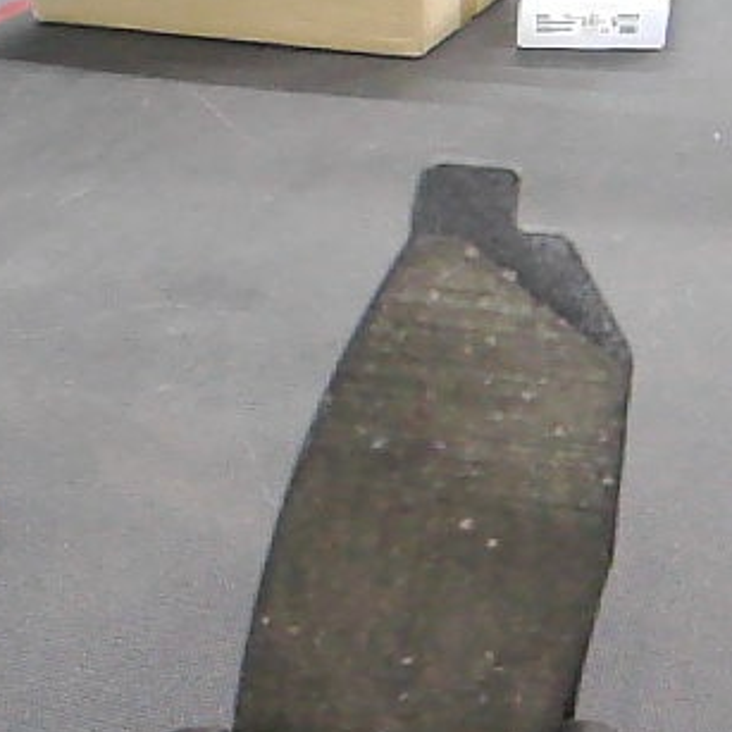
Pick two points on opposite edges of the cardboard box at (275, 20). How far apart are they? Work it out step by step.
Physical size ≈ 46.3 cm
Edges: (41, 20), (470, 20)
Size in pixels = 470 - 41 = 429 px
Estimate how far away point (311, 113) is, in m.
1.033
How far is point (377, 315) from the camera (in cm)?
12.0
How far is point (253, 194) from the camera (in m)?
0.894
